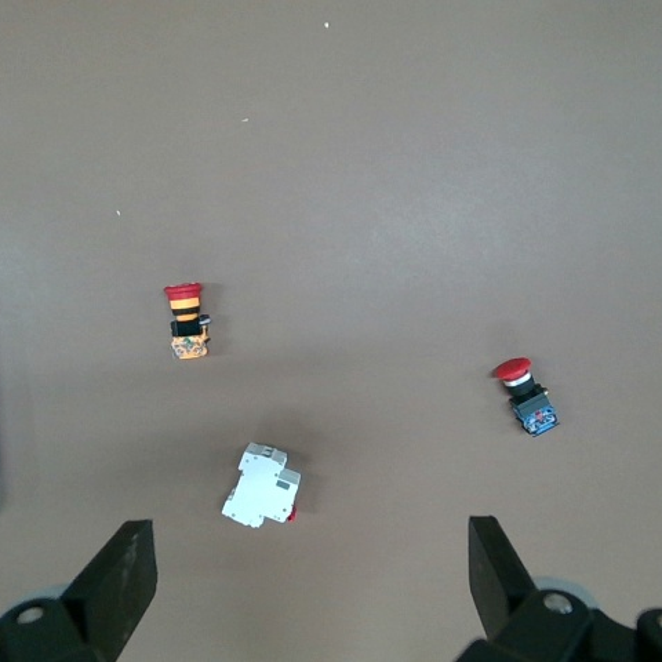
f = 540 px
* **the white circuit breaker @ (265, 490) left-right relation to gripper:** Left
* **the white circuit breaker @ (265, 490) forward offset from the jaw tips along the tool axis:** 382 mm
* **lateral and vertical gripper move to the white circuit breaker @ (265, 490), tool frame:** 71 mm left, 150 mm down
